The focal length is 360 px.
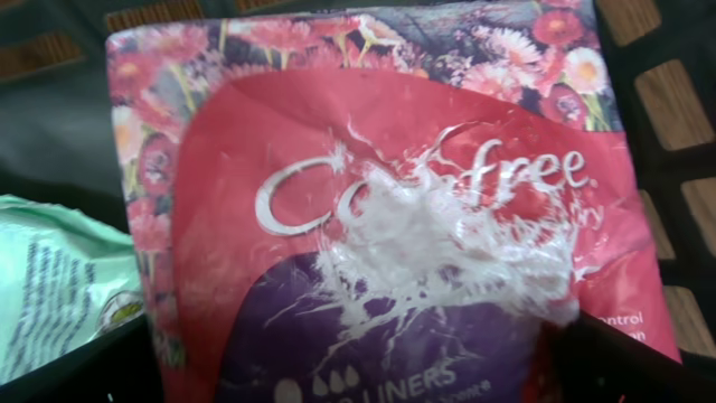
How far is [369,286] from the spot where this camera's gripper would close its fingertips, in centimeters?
2.9

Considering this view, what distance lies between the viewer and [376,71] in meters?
0.081

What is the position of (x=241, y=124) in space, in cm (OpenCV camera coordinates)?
(-2.5, -1.6, 7.6)

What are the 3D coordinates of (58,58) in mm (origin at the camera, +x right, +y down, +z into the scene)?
(-91, -44, 109)

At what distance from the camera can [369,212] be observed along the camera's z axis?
0.074 meters

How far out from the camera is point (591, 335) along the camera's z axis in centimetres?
7.6

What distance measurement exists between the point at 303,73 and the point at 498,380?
0.250 ft

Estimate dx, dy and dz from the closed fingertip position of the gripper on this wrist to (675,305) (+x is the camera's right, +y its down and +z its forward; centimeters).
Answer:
(10.7, 0.1, 2.5)

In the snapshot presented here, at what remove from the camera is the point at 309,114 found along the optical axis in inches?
3.02

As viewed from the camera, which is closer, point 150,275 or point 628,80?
point 150,275

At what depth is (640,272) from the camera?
8.6 centimetres

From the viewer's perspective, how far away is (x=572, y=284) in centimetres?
8.0

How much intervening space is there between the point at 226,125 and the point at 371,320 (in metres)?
0.050

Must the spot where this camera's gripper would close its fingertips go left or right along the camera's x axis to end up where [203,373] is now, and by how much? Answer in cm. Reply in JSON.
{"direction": "left", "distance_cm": 3.1}

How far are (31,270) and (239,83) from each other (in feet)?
0.243

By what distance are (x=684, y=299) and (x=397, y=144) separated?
0.379ft

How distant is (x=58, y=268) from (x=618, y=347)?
13.0cm

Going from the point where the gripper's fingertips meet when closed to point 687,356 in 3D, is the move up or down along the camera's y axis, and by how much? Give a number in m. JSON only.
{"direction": "down", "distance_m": 0.018}

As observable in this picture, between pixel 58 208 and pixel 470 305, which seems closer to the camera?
pixel 470 305

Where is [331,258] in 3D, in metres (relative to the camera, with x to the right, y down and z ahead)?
(-0.006, 0.011, 0.073)

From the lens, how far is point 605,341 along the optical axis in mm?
73

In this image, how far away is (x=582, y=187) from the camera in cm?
8.2

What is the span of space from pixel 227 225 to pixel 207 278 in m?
0.011

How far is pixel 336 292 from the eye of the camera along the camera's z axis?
71mm

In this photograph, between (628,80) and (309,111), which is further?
(628,80)
